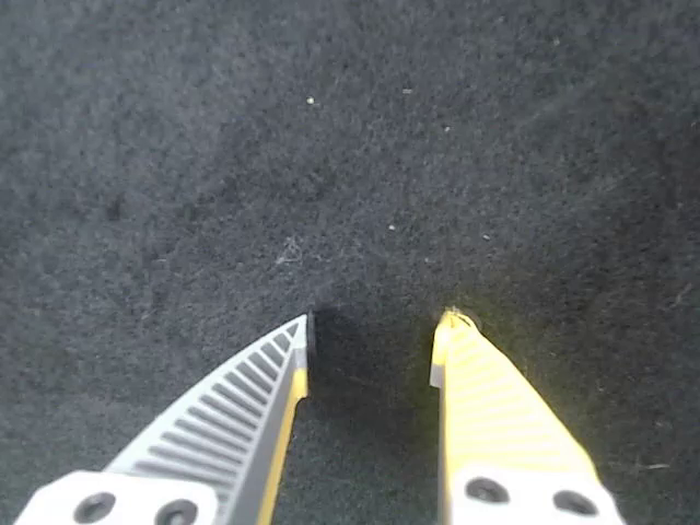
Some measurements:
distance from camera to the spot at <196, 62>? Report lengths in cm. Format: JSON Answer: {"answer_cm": 14.0}
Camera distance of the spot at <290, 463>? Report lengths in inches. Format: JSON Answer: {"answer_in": 6.7}
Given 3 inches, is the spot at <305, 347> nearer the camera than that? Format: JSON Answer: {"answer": false}
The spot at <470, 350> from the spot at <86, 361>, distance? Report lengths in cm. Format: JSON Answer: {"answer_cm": 12.7}
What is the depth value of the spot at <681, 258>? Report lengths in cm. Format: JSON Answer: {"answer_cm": 14.2}
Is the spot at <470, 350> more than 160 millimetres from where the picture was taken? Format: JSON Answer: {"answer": false}
